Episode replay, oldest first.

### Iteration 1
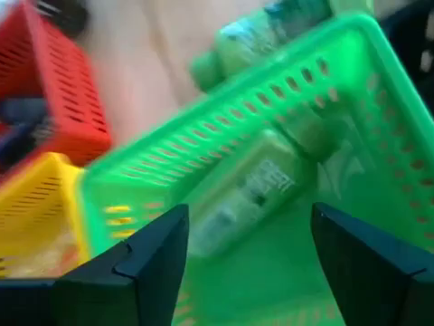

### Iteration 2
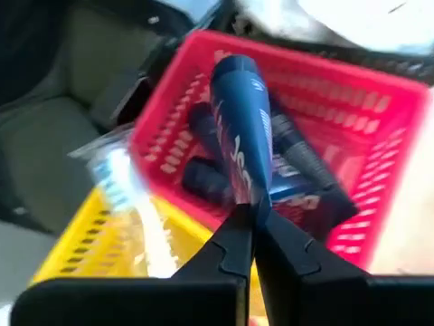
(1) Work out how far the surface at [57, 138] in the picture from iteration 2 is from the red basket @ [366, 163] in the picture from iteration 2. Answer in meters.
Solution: ~0.55 m.
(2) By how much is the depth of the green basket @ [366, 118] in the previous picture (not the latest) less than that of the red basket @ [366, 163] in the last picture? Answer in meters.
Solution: 0.05 m.
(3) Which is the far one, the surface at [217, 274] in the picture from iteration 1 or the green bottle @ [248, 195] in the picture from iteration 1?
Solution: The surface at [217, 274] in the picture from iteration 1.
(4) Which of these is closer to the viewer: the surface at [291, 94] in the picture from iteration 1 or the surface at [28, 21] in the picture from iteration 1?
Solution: The surface at [291, 94] in the picture from iteration 1.
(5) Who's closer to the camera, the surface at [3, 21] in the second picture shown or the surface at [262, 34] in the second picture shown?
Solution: The surface at [262, 34] in the second picture shown.
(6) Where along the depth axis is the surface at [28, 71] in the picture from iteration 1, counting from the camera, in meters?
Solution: ~0.24 m.
